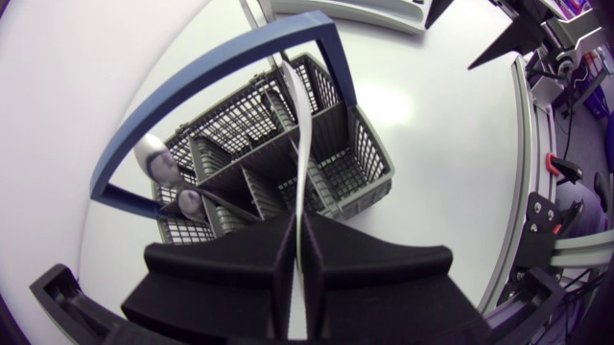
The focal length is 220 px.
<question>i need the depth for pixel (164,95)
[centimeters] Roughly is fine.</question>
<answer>around 9 cm</answer>
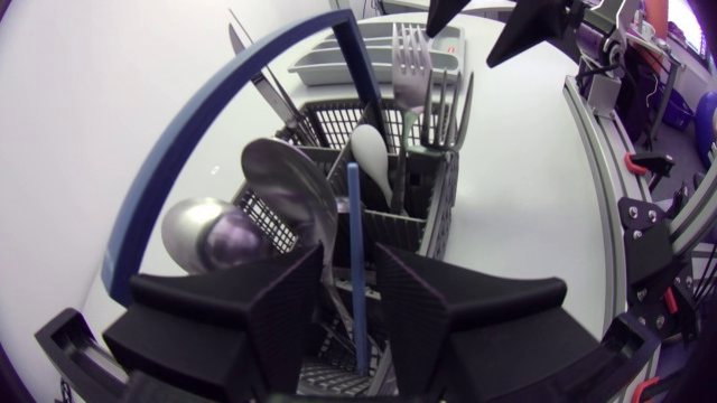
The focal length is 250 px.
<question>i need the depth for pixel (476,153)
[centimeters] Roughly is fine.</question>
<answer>around 30 cm</answer>
